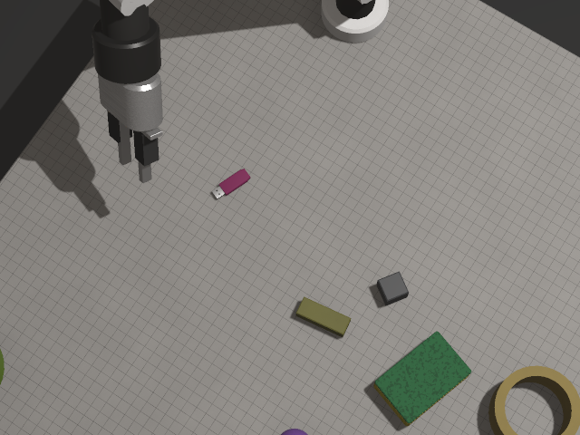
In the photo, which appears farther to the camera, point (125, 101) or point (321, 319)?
point (321, 319)

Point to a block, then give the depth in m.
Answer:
[323, 316], 1.512 m

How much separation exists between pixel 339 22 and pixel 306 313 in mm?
372

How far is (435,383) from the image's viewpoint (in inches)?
58.10

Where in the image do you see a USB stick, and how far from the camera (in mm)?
(231,183), 1571 mm

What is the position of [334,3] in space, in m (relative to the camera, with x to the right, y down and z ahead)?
(0.057, -0.271, 1.609)

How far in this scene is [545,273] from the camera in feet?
5.07

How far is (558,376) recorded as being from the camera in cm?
146.2

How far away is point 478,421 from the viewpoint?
149.6 centimetres

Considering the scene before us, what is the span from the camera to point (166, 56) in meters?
1.63

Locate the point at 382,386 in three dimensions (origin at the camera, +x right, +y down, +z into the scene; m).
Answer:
(0.108, 0.196, 1.475)

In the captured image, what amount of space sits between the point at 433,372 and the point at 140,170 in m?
0.41

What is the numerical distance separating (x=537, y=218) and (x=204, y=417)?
472mm

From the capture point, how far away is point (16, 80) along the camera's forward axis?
243.9cm

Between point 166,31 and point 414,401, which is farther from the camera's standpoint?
point 166,31

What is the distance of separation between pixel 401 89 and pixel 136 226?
376 mm

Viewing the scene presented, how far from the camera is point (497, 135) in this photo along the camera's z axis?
1595 mm

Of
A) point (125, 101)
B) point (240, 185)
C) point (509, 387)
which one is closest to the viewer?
point (125, 101)

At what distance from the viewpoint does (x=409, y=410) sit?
1.47m
